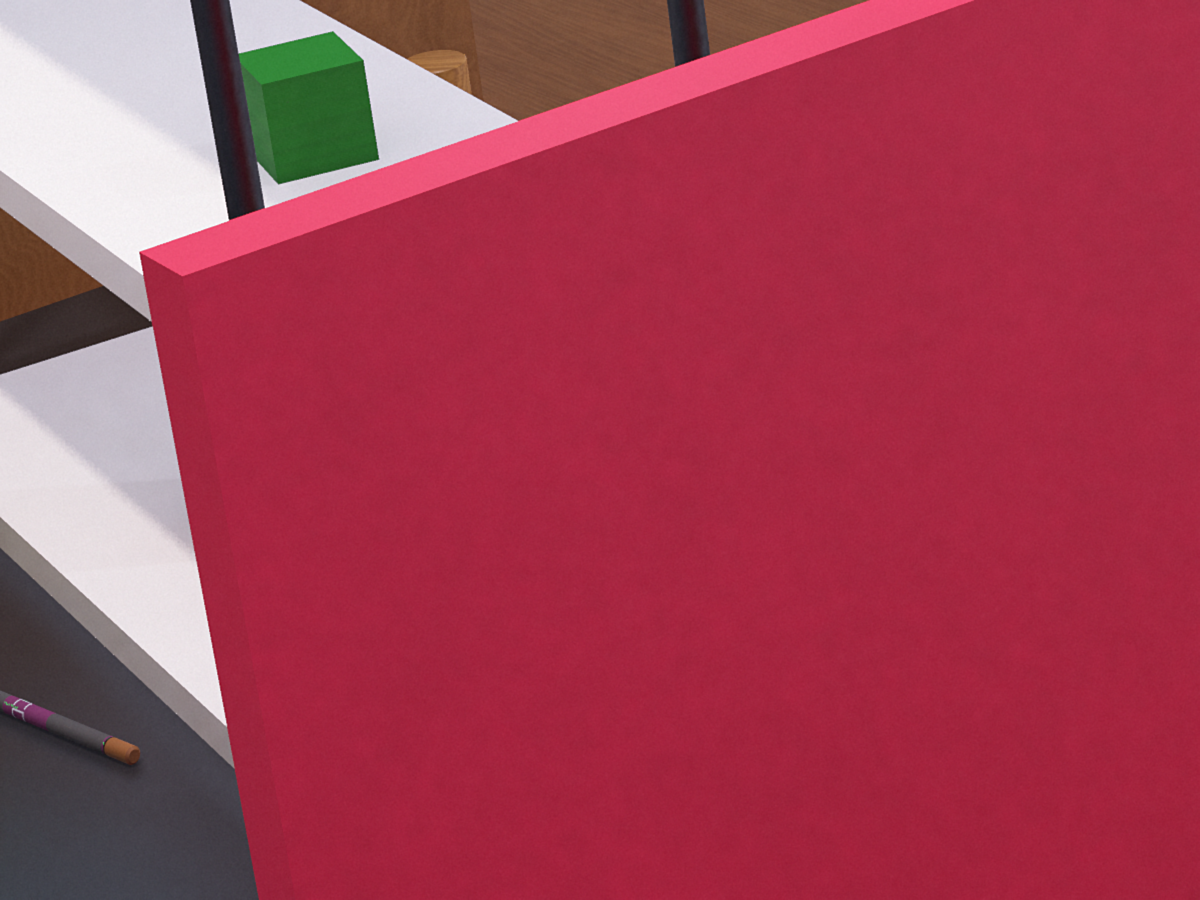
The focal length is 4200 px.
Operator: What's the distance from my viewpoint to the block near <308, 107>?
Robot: The depth is 1.51 m.
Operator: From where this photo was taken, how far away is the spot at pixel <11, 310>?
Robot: I'd estimate 2.04 m.
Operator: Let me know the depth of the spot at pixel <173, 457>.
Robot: The camera is 1.75 m from the spot at pixel <173, 457>.
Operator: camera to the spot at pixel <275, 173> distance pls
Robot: 1.52 m.
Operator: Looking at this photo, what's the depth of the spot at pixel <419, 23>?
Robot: Roughly 2.12 m from the viewpoint.
